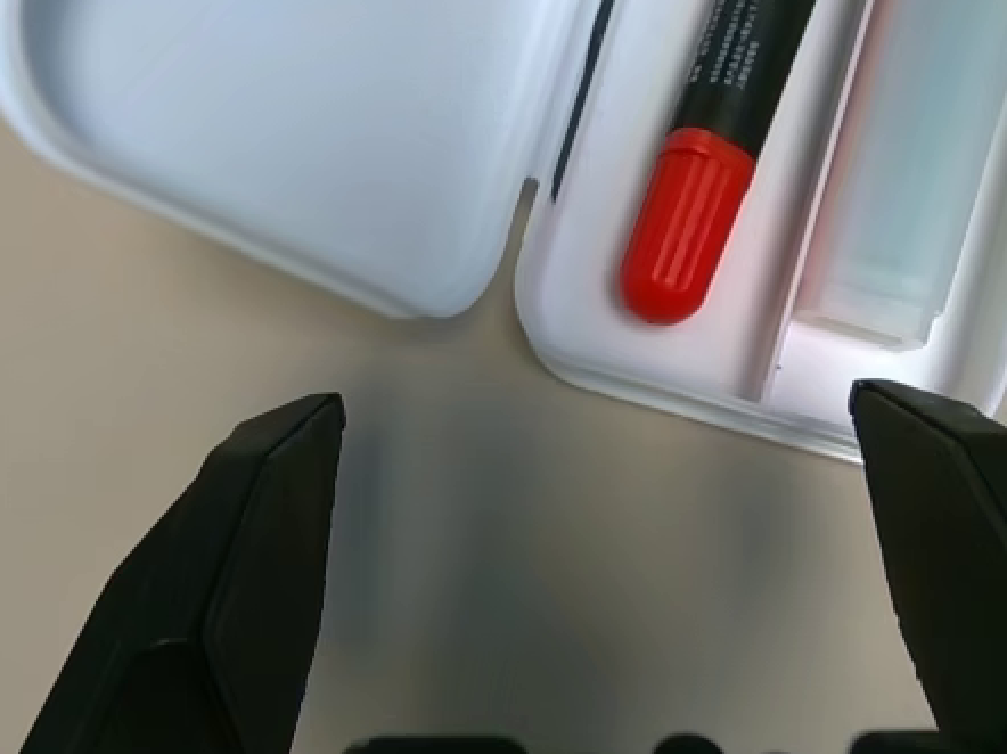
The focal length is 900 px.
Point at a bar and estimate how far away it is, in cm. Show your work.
Pixel: (923, 199)
Opposite edges: (864, 57), (1006, 98)
Apparent size = sqrt((1006 - 864)^2 + (98 - 57)^2) = 148 px
Real size ≈ 2.6 cm
Depth = focal length * real size / apparent size = 900 * 2.6 / 148 = 15.8 cm
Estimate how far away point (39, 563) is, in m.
0.173
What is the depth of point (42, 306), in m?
0.182
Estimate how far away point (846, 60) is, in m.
0.167
